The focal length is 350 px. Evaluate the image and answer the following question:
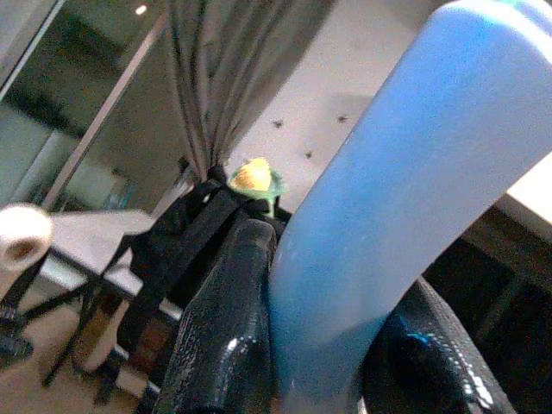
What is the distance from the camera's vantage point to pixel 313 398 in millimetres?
65

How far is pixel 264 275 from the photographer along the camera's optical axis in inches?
2.68

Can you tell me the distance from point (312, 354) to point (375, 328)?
1.2cm

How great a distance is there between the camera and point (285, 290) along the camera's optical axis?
6.2 centimetres

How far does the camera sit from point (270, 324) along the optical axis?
6.4 cm

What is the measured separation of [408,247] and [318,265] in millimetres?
15

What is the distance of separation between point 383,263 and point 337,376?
0.077ft

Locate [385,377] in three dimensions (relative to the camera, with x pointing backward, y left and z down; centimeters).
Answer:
(-6.1, -1.9, 3.1)

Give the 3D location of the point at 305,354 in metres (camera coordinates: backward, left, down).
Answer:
(-0.062, -0.005, 0.027)

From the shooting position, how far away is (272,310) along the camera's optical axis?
6.4cm

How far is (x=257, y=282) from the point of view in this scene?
65mm

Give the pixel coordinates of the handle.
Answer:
(404, 190)

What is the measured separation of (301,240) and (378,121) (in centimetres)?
2.4

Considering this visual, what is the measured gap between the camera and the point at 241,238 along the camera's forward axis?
81 millimetres

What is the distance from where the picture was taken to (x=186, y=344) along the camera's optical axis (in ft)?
0.182
